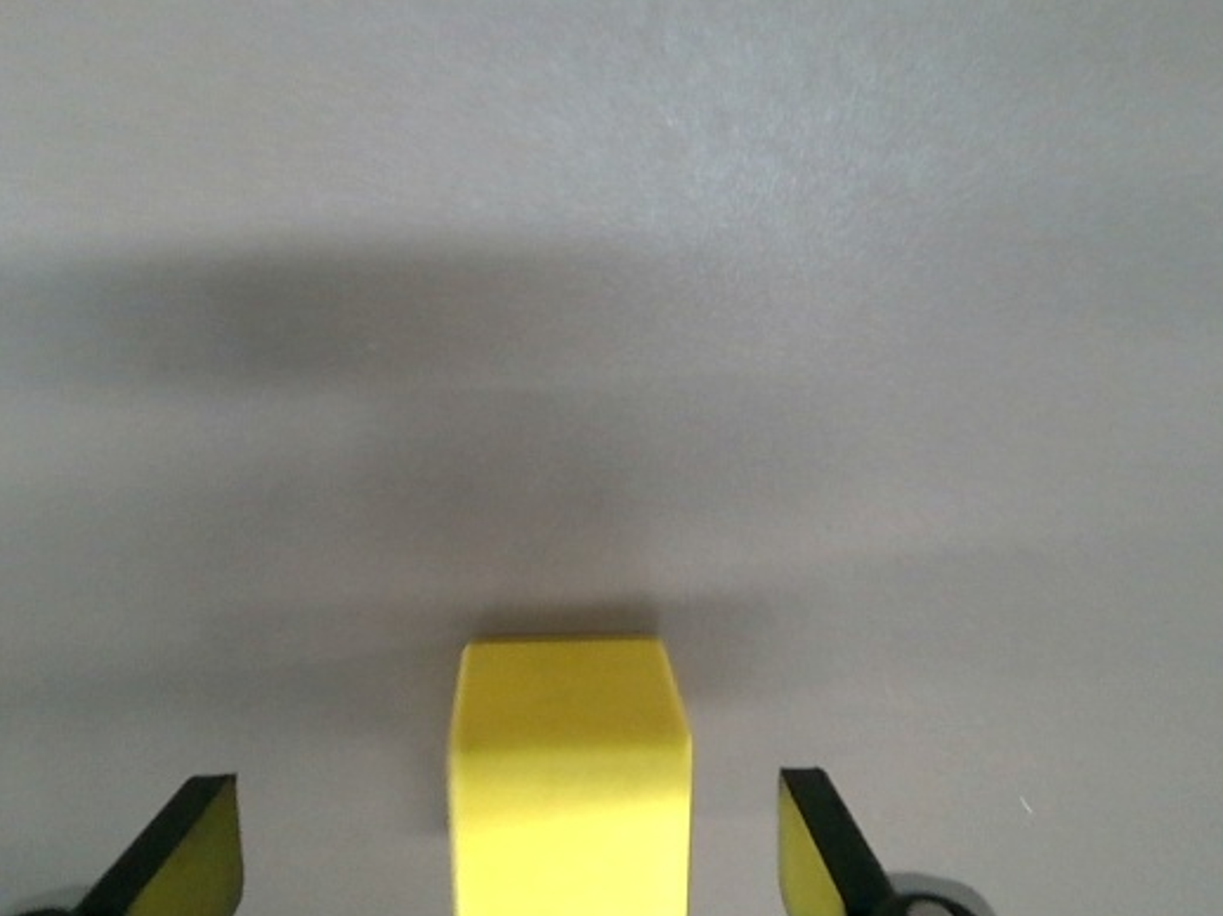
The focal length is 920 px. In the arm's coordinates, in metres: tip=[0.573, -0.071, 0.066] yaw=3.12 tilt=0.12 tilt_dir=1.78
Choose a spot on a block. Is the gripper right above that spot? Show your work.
Block: at (570, 782)
Spot straight below the gripper: (513, 712)
Offset right in the picture ≈ 0.011 m
Offset up in the picture ≈ -0.010 m
Picture right, in the arm's axes = (cos(yaw), sin(yaw)) = (cos(3.12), sin(3.12)) = (-1.000, 0.022)
Picture up, in the arm's axes = (-sin(yaw), cos(yaw)) = (-0.022, -1.000)
Move = offset right * picture right + offset up * picture up = 0.011 * (-1.000, 0.022) + (-0.010) * (-0.022, -1.000) = (-0.011, 0.010) m
Goal = tip + move = (0.573, -0.071) + (-0.011, 0.010) = (0.562, -0.061) m
Distance to move = sqrt((-0.011)^2 + 0.010^2) = 0.015 m
Lined up (within 0.02 m)? 0.015 < 0.02, so yes
